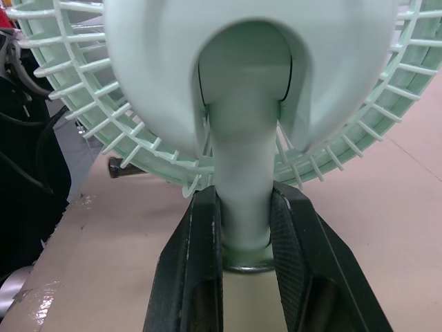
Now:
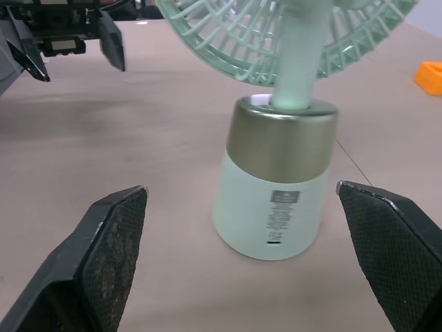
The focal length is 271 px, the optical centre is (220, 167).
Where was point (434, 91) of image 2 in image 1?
out of view
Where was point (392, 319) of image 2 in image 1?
on the gripper
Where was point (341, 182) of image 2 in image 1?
on the gripper
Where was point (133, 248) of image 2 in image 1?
on the gripper
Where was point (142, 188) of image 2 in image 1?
on the gripper
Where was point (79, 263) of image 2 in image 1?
on the gripper
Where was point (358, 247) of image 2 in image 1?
on the gripper
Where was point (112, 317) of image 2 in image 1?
on the gripper
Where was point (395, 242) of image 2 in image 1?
on the gripper
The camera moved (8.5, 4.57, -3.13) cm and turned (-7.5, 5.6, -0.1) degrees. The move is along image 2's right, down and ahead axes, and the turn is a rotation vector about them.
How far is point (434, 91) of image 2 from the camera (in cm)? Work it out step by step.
In image 1: out of view, so can't triangulate
Depth ≈ 36.3 cm
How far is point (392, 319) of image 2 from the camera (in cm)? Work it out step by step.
In image 1: it moves with the camera, so can't triangulate
Depth ≈ 6.9 cm
